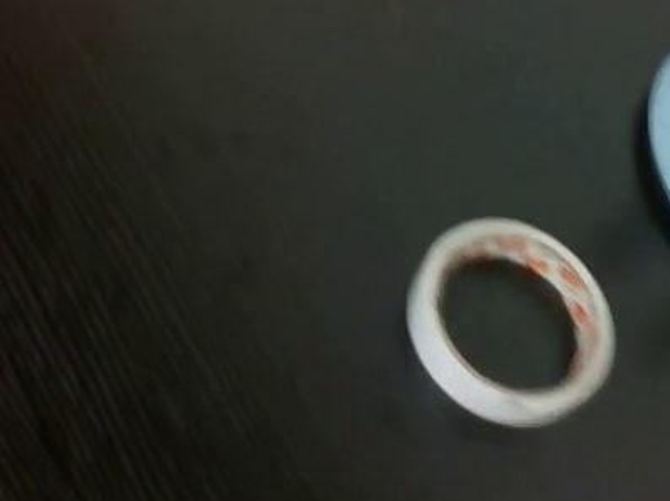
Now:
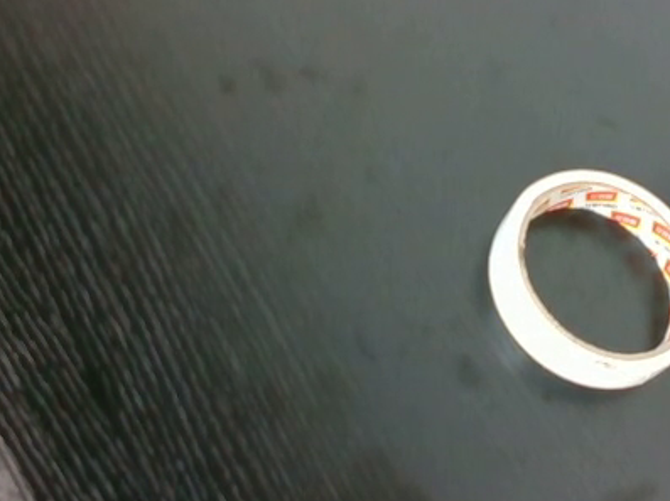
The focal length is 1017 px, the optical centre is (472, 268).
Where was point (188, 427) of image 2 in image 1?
[133, 477]
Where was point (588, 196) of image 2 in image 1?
[499, 245]
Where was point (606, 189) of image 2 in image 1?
[515, 239]
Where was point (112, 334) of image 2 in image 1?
[62, 392]
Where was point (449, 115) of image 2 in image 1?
[375, 172]
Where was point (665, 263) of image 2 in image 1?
[572, 305]
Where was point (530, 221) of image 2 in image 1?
[447, 272]
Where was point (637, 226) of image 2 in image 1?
[546, 271]
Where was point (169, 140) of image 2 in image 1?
[112, 207]
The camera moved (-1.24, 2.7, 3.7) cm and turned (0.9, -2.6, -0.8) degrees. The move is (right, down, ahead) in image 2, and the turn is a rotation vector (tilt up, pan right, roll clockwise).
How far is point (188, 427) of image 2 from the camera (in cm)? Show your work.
Same point in image 1: (133, 477)
Lens distortion: small
Without the rotation = (133, 477) rotated by (-0.9, 2.6, 0.8) degrees = (180, 486)
Disparity in y = 486 − 427 = 59 px
Pixels from centre = 486 − 268 = 218 px
Depth = (focal length × move down − pixels from centre × move ahead) ÷ disparity = (1017 × 2.7 − 218 × 3.7) ÷ 59 = (2745.9 − 806.6) ÷ 59 = 1939.3 ÷ 59 = 32.9 cm
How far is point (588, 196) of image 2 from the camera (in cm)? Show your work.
Same point in image 1: (499, 245)
Lens distortion: small
Without the rotation = (499, 245) rotated by (-0.9, 2.6, 0.8) degrees = (545, 262)
Disparity in y = 262 − 196 = 66 px
Pixels from centre = 262 − 268 = -6 px
Depth = (focal length × move down − pixels from centre × move ahead) ÷ disparity = (1017 × 2.7 − (-6) × 3.7) ÷ 66 = (2745.9 − (-22.2)) ÷ 66 = 2768.1 ÷ 66 = 41.9 cm
